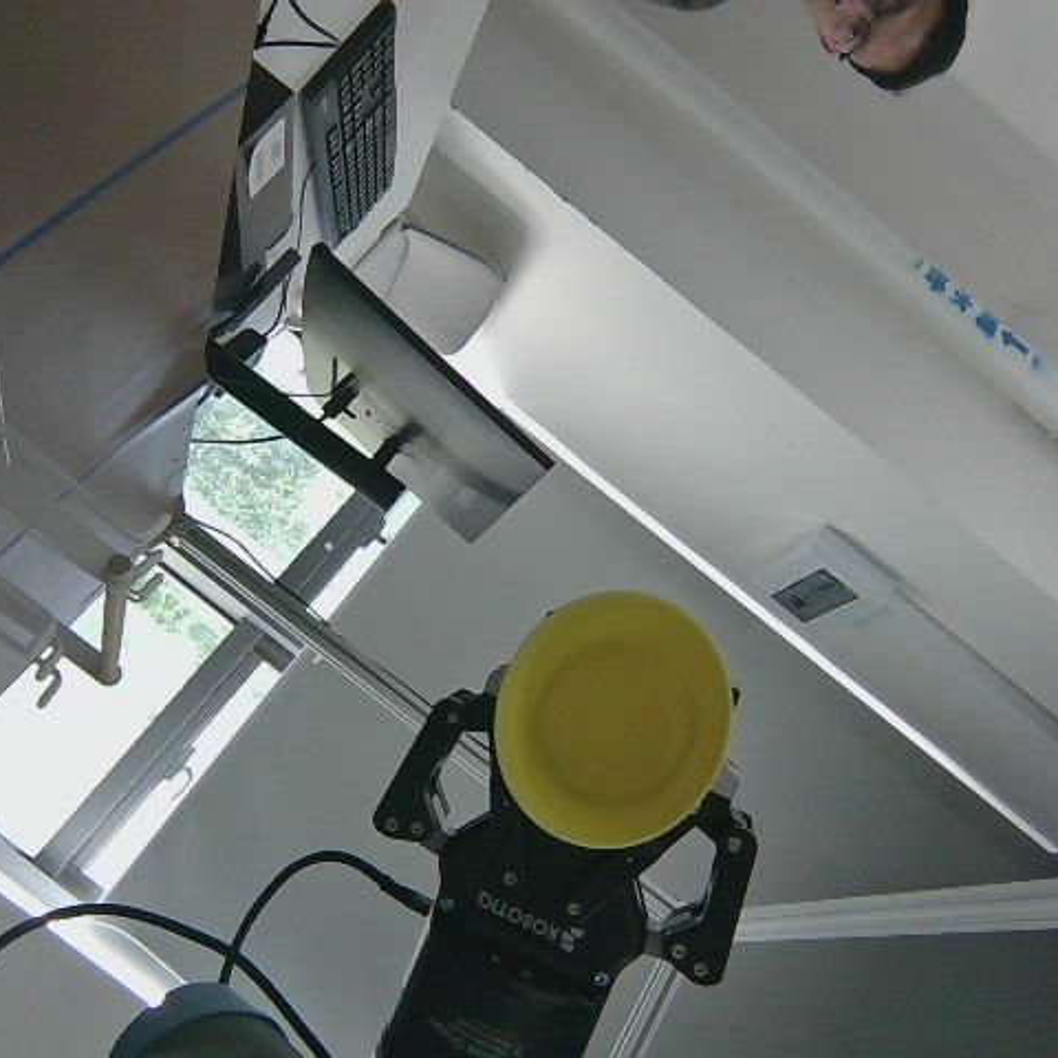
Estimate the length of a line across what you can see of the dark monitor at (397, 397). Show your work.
Physical span: about 31.1 cm
Edge pixels: (301, 308), (510, 501)
Span in the image = sqrt((510 - 301)^2 + (501 - 308)^2) = 284 px
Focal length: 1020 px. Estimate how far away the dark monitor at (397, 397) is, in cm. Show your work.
Depth = focal length * physical span / span in the image = 1020 * 31.1 / 284 = 111.7 cm
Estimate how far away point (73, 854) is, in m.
2.440
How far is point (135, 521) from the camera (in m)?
1.236
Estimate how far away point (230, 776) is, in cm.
242.3
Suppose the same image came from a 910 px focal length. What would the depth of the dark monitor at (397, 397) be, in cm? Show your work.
Depth = focal length * physical span / span in the image = 910 * 31.1 / 284 = 99.7 cm
